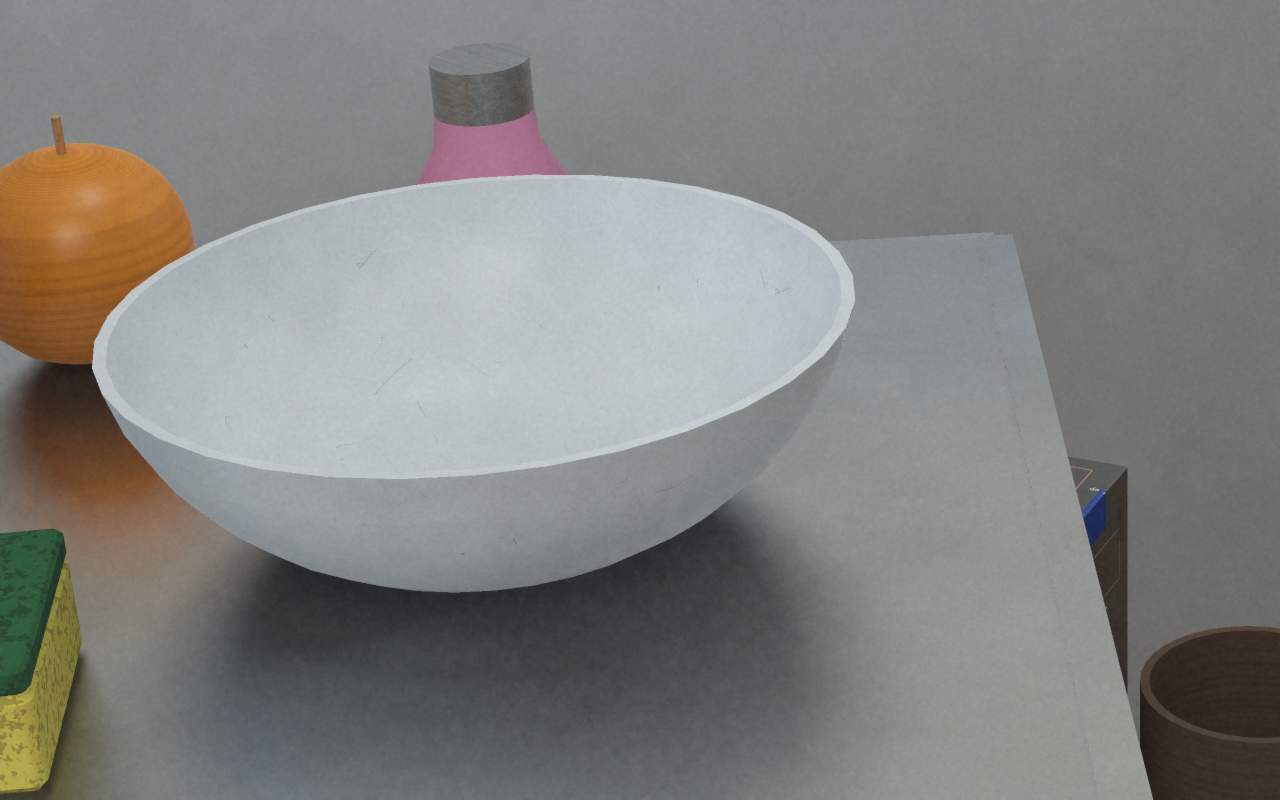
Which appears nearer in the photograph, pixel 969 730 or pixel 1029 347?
pixel 969 730

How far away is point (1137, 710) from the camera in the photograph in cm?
135.5

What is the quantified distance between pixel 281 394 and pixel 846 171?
617 millimetres

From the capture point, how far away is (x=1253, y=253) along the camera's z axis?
49.04 inches

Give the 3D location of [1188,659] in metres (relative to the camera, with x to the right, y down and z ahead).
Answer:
(0.180, 0.085, 0.925)

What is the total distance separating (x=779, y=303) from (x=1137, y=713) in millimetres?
738

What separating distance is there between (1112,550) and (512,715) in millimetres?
357

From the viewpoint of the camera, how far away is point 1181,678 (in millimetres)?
926

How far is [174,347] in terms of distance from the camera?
0.665m

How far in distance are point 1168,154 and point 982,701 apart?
710 millimetres

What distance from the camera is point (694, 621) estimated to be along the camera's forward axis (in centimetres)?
60.2

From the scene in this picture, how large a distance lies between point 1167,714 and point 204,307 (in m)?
0.359

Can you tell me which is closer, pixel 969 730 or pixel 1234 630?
pixel 969 730

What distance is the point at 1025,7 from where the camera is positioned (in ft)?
3.993

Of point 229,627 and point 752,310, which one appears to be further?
point 752,310

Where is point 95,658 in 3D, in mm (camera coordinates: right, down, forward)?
(-117, 56, 606)

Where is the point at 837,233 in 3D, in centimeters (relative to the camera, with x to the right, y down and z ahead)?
(9.0, -7.6, 127.8)

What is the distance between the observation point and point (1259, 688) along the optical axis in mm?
933

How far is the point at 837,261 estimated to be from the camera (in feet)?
2.116

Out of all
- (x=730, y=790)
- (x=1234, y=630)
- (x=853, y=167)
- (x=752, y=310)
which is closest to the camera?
(x=730, y=790)

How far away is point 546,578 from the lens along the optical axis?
59.9 centimetres

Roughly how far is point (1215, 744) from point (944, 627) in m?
0.305

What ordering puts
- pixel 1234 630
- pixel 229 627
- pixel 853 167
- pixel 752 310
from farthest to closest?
pixel 853 167 → pixel 1234 630 → pixel 752 310 → pixel 229 627
